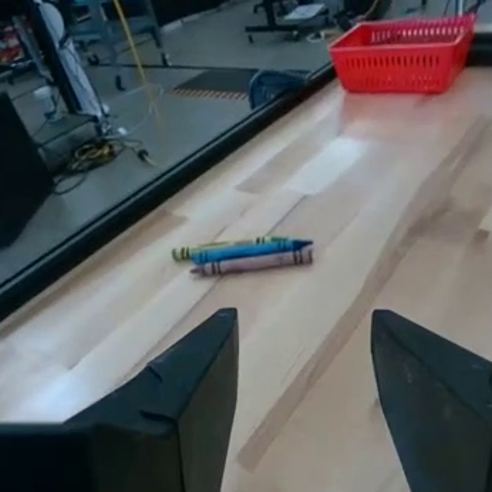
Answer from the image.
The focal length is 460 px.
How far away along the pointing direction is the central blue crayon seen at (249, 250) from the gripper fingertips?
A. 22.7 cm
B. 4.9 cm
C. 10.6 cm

A.

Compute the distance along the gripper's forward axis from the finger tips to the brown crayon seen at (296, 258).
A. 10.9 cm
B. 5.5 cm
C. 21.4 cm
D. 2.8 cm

C.

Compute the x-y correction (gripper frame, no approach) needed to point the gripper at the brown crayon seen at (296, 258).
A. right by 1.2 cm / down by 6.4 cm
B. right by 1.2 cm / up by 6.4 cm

A.

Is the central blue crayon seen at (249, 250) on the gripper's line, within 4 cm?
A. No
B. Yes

A.

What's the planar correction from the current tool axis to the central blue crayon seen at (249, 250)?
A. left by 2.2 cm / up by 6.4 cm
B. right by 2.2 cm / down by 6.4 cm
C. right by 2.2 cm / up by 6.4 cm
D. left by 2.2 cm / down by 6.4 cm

D.

